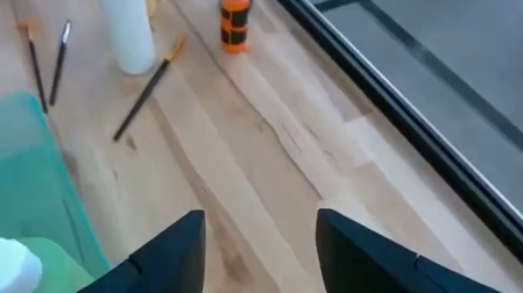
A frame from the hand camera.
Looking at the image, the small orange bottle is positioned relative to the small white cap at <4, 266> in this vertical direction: up.
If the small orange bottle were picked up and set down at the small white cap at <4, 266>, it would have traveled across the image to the left.
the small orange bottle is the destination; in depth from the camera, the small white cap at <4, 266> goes farther
